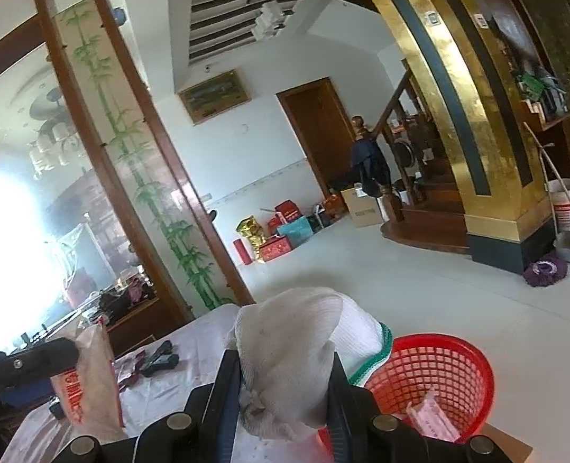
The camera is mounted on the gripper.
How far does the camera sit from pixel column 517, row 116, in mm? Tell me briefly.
In this image, the depth of pixel column 517, row 116 is roughly 1459 mm.

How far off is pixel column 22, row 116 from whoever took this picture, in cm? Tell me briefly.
The range from the camera to pixel column 22, row 116 is 221.9 cm.

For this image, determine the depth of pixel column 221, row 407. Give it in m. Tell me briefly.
The camera is separated from pixel column 221, row 407 by 0.083 m.

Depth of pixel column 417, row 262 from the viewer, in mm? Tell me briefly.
From where the picture was taken, pixel column 417, row 262 is about 2393 mm away.

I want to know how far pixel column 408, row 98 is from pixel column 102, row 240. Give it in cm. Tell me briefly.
The 3D distance between pixel column 408, row 98 and pixel column 102, row 240 comes to 333.5 cm.

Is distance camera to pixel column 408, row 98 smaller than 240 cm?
Nope

